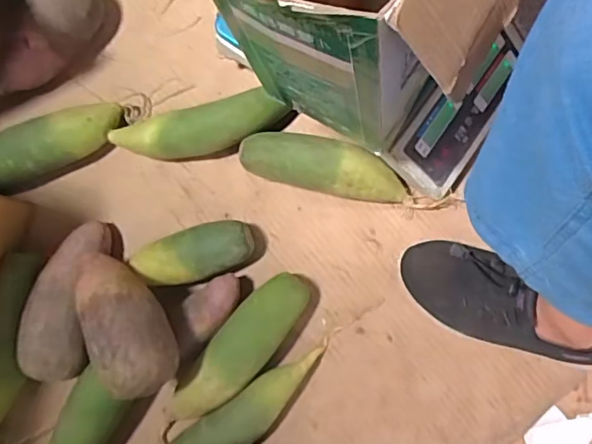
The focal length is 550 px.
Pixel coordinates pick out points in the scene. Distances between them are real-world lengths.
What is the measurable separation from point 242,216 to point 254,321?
5.26 inches

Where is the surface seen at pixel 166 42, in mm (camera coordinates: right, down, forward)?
(-160, -228, 711)

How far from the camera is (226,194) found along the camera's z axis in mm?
676

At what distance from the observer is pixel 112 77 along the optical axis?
725mm

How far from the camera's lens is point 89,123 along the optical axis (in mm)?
661

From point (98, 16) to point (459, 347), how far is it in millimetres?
577

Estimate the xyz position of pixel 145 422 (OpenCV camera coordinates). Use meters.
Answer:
(-0.162, 0.221, 0.654)

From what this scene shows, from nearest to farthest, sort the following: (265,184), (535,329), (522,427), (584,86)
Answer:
(584,86) → (535,329) → (522,427) → (265,184)

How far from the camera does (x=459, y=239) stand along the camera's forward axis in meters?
0.63

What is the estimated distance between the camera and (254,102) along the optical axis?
24.47 inches

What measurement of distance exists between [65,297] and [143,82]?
27.9 centimetres

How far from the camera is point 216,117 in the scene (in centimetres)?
62.4

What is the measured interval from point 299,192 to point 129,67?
276mm

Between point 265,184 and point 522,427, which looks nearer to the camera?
point 522,427

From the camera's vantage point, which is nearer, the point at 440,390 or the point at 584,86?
the point at 584,86

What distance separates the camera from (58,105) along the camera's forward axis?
0.73 metres

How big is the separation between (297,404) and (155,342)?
0.18m

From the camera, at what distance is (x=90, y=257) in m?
0.61

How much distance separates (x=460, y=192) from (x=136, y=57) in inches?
17.37

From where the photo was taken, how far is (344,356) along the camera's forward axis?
2.042 ft

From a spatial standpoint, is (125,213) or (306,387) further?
(125,213)

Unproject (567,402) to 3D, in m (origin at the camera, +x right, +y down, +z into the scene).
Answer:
(0.297, 0.198, 0.578)

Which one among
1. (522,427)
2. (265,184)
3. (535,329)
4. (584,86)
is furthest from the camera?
(265,184)
